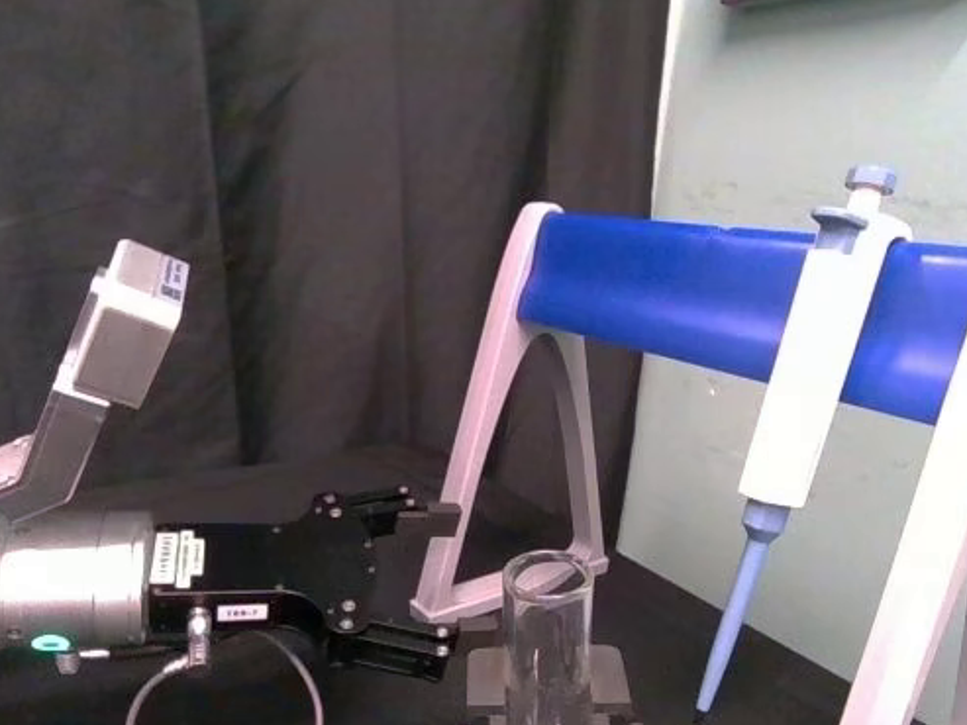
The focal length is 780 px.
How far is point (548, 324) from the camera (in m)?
0.468
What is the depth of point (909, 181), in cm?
69.5
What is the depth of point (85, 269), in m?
0.659
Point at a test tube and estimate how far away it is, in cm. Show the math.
Position in the image: (550, 710)
Edges: (507, 690), (590, 689)
Span in the image = sqrt((590 - 507)**2 + (690 - 689)**2) = 83 px
Actual span ~ 1.5 cm
Depth = focal length * actual span / span in the image = 780 * 1.5 / 83 = 14.1 cm
